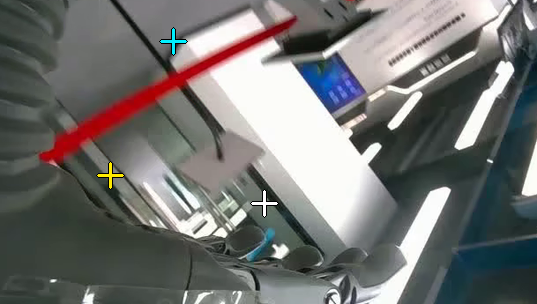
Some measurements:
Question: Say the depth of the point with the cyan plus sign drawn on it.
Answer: About 3.60 meters

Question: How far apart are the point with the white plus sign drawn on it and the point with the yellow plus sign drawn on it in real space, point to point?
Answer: About 1.44 meters

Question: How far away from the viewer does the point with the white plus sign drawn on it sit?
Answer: About 3.87 meters

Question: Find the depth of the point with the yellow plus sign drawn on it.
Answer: About 3.16 meters

